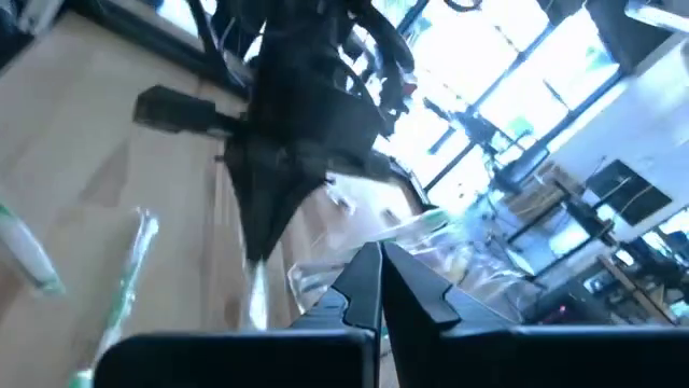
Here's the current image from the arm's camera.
- depth difference (the spot at x=486, y=105 farther than the spot at x=265, y=230): 3.84 meters
- camera-to-spot at x=500, y=37 distance: 3.72 meters
- foreground pick, the spot at x=576, y=99 vs the spot at x=146, y=108: The spot at x=146, y=108
